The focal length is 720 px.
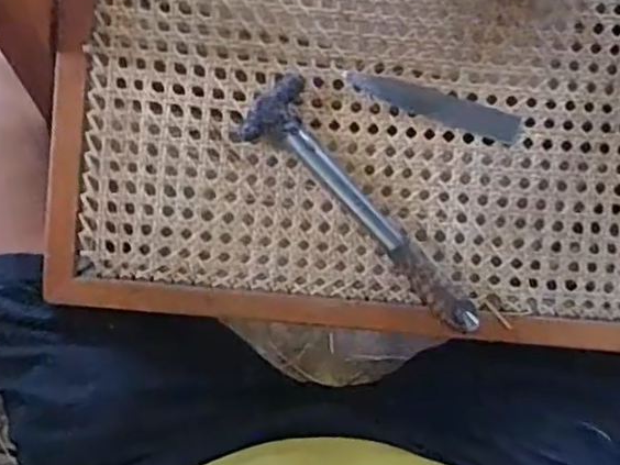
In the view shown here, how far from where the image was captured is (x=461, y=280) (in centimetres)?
56.3

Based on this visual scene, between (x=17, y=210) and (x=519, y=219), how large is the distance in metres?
0.407

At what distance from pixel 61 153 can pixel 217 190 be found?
121 millimetres

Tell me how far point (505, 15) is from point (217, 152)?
0.794ft

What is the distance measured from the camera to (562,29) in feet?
1.840

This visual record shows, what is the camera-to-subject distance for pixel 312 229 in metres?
0.560

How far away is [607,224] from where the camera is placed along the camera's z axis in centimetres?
56.4

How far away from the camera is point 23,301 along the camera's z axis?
58.1cm

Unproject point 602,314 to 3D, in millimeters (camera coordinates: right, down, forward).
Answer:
(228, 64, 565)

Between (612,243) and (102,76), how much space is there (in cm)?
41.0

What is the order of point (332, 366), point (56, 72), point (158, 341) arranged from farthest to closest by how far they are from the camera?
point (332, 366), point (158, 341), point (56, 72)

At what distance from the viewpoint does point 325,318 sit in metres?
0.568

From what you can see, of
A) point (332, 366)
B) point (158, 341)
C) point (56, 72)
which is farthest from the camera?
point (332, 366)

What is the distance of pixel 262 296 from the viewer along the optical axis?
0.569m

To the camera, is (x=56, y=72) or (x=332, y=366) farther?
(x=332, y=366)

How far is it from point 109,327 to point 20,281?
0.080 meters

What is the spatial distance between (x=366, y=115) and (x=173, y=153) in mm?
151

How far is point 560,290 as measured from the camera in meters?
0.565

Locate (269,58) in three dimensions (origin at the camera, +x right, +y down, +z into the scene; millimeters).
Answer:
(-31, -132, 555)

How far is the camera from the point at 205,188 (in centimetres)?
55.7

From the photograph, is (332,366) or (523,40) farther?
(332,366)

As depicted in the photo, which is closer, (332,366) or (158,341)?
(158,341)

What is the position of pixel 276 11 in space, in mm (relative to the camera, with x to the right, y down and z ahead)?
(-25, -166, 551)
